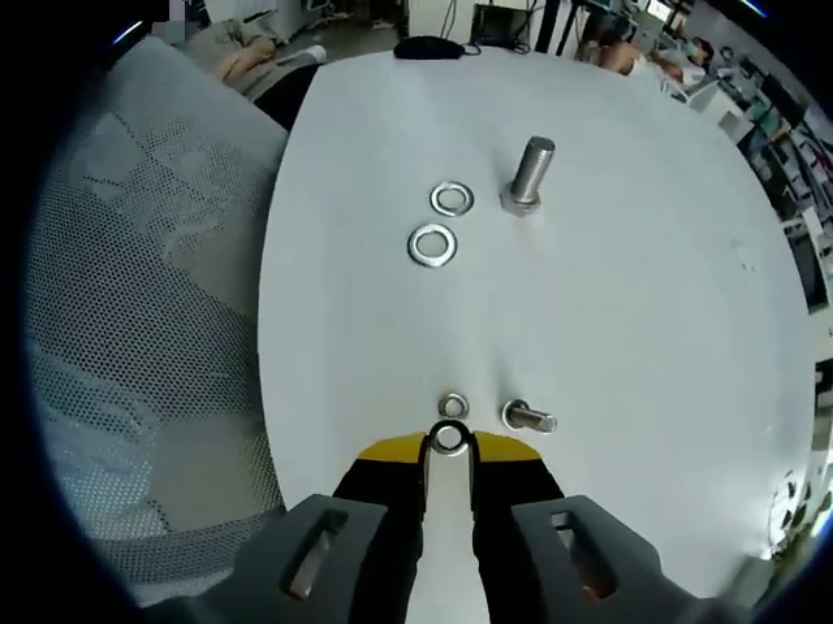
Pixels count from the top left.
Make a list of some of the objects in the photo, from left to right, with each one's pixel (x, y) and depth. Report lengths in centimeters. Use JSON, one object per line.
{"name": "metal bolt", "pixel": [516, 414], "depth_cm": 15.4}
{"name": "metal bolt", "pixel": [519, 196], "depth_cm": 19.8}

